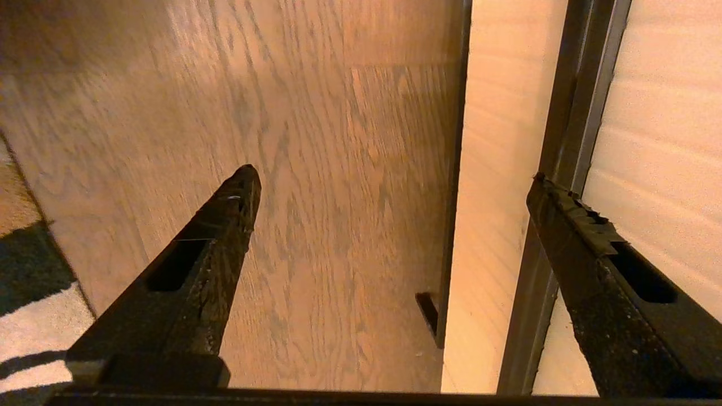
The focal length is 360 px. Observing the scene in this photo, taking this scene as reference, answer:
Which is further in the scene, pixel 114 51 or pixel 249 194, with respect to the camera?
pixel 114 51

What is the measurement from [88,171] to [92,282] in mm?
149

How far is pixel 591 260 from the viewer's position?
0.093 m

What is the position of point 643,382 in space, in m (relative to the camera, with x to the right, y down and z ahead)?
(0.056, 0.036, 0.072)

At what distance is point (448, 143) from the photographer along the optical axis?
1.544 ft

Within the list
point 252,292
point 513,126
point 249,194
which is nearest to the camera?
point 249,194

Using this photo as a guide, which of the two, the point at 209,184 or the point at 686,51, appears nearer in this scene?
the point at 686,51

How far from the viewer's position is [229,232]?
3.86 inches

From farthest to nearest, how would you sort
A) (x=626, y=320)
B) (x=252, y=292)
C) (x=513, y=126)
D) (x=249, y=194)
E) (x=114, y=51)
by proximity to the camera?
(x=252, y=292) → (x=114, y=51) → (x=513, y=126) → (x=249, y=194) → (x=626, y=320)

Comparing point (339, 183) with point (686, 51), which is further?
point (339, 183)

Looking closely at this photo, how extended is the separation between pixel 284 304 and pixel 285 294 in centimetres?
1.9

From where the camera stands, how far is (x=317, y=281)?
0.518 metres

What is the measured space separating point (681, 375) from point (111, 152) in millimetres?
479

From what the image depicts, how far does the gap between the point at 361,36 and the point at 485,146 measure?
20.2cm

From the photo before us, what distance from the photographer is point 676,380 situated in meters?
0.065

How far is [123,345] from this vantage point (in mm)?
61

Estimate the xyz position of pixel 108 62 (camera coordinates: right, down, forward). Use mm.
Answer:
(-257, -142, 365)

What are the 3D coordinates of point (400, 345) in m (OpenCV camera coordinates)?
(0.062, 0.233, 0.596)

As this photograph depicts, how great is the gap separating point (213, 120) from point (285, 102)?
0.269ft

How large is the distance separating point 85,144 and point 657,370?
1.602ft

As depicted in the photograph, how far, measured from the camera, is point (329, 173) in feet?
1.502

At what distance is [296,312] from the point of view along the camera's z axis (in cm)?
53.3

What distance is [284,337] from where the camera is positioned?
1.793 feet
